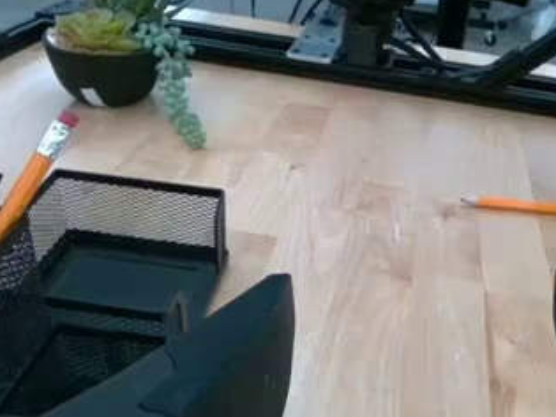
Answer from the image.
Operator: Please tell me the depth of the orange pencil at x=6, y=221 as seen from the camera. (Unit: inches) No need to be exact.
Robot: 9 inches
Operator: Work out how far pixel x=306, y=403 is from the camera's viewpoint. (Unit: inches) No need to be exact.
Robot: 11 inches
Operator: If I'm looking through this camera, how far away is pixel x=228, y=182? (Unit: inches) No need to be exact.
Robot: 18 inches
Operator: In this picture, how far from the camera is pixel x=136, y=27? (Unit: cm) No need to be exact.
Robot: 53 centimeters
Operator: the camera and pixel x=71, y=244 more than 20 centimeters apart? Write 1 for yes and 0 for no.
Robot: 1
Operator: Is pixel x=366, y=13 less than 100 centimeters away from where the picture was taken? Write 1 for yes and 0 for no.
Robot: 1
